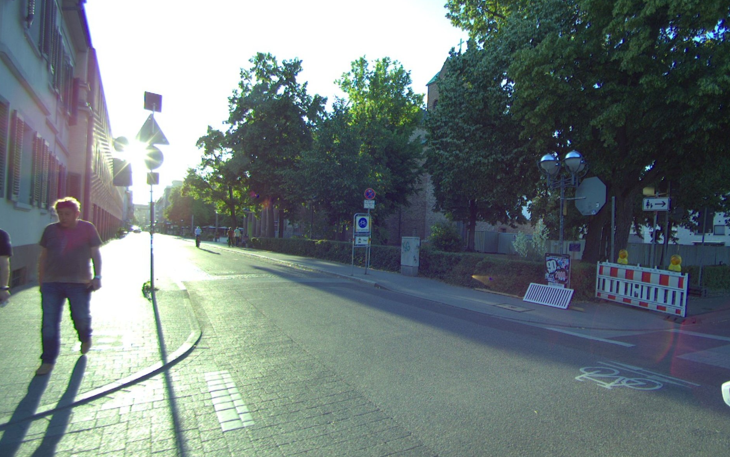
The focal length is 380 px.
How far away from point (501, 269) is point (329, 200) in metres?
13.6

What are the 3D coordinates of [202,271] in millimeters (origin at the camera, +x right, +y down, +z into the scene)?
(-5442, 1373, 12884)

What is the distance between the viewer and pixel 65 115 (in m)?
15.0

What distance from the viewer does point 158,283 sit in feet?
31.0

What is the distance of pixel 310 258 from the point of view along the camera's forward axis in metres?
19.8

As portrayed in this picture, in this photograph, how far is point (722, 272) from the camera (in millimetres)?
16070

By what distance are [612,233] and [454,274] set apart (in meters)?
5.82

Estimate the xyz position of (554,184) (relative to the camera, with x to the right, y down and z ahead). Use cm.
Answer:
(613, -136, 1240)

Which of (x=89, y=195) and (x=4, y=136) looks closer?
(x=4, y=136)

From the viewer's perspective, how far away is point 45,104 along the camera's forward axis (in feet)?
31.4

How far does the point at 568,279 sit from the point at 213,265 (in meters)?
12.4

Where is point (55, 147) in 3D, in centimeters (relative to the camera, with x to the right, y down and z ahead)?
(-1071, -268, 1345)

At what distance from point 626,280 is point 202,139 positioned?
45508 millimetres

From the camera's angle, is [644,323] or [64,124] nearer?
[644,323]

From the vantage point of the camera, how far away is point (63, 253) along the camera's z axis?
4.22 m

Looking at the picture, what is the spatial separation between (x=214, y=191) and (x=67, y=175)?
2932 cm

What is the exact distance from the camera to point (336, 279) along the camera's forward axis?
12414 millimetres

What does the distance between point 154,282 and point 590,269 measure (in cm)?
1183

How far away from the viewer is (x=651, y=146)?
1117 cm

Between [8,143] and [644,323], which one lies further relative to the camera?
[644,323]

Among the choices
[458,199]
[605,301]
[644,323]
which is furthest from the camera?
[458,199]

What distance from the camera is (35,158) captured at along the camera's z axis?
9.04 meters

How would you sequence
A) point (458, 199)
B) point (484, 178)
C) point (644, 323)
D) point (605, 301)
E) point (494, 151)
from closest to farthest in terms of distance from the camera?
point (644, 323), point (605, 301), point (494, 151), point (484, 178), point (458, 199)
